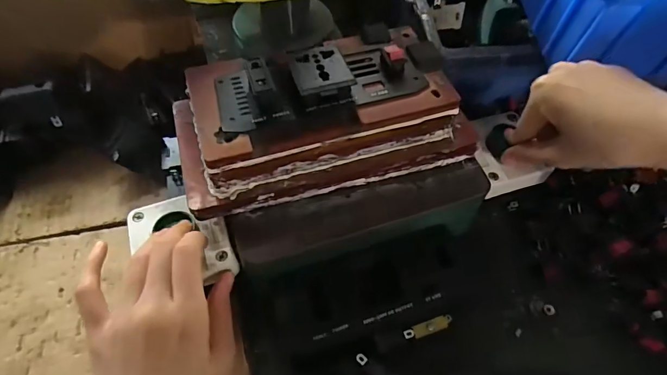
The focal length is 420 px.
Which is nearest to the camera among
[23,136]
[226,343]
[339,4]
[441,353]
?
[226,343]

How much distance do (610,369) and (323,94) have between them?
291 mm

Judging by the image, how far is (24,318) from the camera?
0.308 meters

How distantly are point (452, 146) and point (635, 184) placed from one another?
0.597 feet

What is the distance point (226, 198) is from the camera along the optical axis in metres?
0.284

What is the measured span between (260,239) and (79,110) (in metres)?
0.213

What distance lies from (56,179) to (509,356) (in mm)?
402

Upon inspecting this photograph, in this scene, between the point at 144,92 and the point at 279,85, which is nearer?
the point at 279,85

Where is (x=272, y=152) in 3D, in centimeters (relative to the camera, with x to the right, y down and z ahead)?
(-3.9, -2.2, 27.0)

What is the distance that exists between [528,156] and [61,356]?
0.364 metres

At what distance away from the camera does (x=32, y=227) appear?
1.138 feet

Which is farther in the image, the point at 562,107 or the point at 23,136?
the point at 23,136

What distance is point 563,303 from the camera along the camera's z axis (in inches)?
13.07

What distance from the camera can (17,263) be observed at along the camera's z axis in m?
0.331

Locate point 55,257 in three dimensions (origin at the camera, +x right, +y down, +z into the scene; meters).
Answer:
(-0.221, 0.056, 0.333)

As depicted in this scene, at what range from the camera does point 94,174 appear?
1.233 ft

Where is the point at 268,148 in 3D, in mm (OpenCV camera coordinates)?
(-42, -25, 269)

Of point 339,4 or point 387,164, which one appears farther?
point 339,4

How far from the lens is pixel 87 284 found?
0.243 meters

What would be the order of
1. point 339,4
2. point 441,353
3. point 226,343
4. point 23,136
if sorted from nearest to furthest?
1. point 226,343
2. point 441,353
3. point 23,136
4. point 339,4

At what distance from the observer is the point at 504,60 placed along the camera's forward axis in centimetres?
36.0

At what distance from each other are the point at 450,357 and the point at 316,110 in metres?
0.199

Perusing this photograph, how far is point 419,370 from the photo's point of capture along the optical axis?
286 mm
